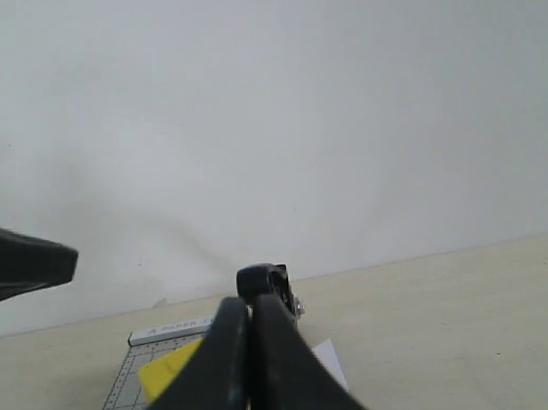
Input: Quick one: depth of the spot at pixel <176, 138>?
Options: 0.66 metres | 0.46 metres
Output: 0.66 metres
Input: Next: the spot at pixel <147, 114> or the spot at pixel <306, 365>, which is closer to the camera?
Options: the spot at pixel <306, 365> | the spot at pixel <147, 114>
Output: the spot at pixel <306, 365>
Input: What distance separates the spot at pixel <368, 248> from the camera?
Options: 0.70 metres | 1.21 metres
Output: 0.70 metres
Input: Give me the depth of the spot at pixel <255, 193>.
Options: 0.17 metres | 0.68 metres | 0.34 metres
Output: 0.68 metres
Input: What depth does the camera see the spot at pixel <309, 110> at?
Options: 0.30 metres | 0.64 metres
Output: 0.64 metres
